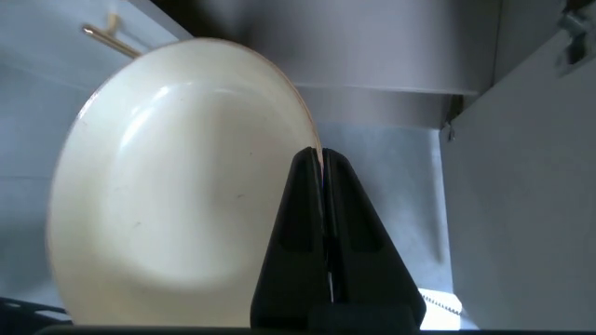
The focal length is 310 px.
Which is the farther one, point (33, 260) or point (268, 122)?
point (33, 260)

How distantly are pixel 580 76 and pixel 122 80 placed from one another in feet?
1.05

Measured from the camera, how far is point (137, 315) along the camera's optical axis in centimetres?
16.5

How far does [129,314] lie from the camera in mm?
164

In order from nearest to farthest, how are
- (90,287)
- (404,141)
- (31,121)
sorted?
(90,287)
(31,121)
(404,141)

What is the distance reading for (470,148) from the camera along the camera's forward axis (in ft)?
1.68

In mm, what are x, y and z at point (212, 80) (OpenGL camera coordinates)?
(-51, 52, -182)

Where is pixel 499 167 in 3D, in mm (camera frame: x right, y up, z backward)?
(255, 0, -387)

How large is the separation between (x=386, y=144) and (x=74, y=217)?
78.3cm

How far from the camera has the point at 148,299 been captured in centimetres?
17.1

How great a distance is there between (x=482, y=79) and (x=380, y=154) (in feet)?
1.35

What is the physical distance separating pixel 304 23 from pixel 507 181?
410mm

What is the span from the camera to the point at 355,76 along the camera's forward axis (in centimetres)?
52.0

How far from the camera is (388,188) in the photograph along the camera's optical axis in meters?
0.86

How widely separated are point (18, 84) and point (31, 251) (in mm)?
342

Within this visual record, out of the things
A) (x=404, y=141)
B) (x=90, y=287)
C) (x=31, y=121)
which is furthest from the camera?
(x=404, y=141)

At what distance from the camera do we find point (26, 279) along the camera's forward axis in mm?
637

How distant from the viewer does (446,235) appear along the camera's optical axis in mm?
832

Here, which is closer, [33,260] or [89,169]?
[89,169]

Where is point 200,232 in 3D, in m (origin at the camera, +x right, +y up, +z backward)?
(-0.057, -0.038, -0.180)

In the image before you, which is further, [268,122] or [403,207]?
[403,207]

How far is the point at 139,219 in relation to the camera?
183mm

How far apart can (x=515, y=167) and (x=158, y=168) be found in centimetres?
36.3
